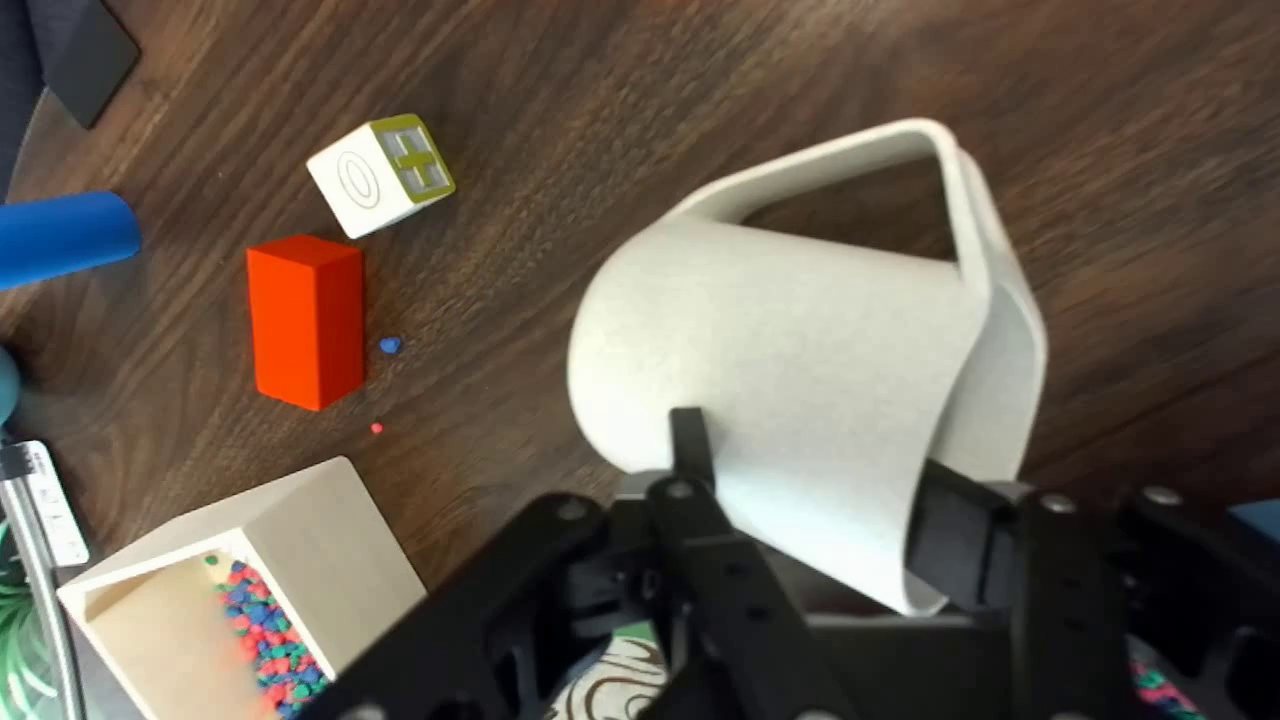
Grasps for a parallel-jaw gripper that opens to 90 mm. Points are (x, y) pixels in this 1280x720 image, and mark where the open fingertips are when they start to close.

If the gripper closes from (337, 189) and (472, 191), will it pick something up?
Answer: Yes

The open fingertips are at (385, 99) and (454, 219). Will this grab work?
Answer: Yes

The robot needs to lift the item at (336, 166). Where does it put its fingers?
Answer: [[354, 89], [427, 258]]

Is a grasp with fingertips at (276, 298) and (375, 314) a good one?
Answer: Yes

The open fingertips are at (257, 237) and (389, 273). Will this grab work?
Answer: Yes

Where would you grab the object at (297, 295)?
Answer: [[349, 222], [358, 412]]

